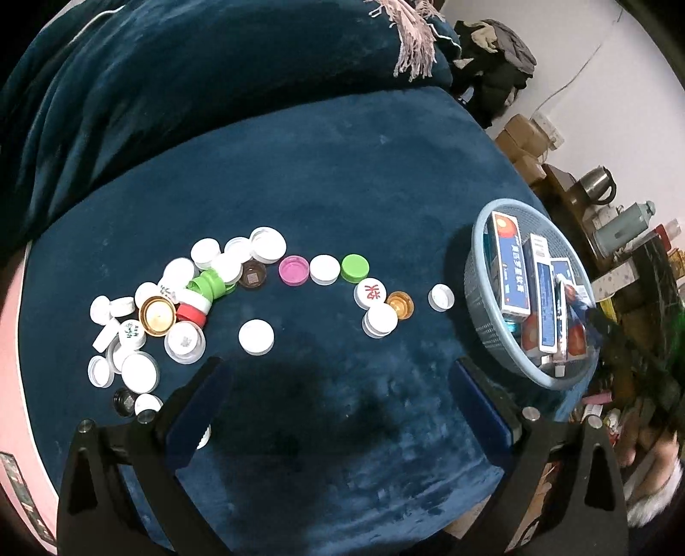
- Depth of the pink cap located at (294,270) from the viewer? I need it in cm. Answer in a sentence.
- It's 26.2 centimetres away.
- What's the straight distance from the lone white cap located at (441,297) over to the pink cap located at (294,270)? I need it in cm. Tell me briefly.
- 16.5 centimetres
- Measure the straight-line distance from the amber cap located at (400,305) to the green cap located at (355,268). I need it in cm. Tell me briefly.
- About 6.0 centimetres apart.
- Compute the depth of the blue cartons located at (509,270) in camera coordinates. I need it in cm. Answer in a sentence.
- Its depth is about 23.0 centimetres.
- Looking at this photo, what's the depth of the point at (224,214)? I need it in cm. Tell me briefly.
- About 28.4 centimetres.
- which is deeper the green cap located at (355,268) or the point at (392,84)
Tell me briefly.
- Probably the point at (392,84).
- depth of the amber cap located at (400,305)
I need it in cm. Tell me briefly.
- About 26.9 centimetres from the camera.
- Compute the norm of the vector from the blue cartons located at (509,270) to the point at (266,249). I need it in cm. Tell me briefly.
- Estimated: 25.2 centimetres.
